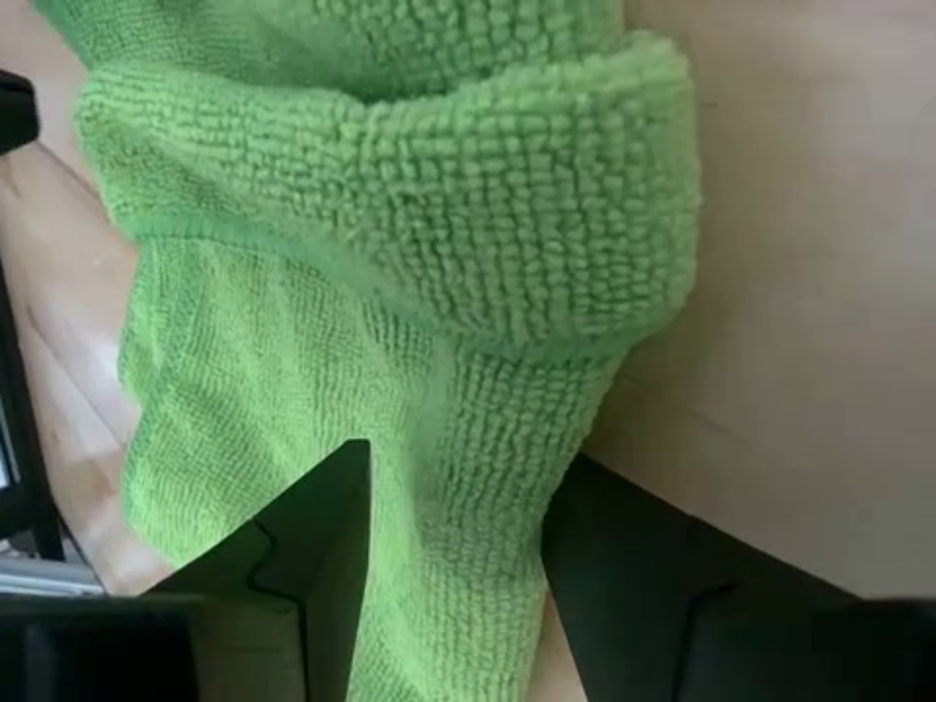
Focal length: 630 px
Operator: What direction, left or right, puts the gripper in line with the green towel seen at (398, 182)?
Robot: left
Operator: depth from camera for the green towel
[cm] Digits only.
Robot: 7.9
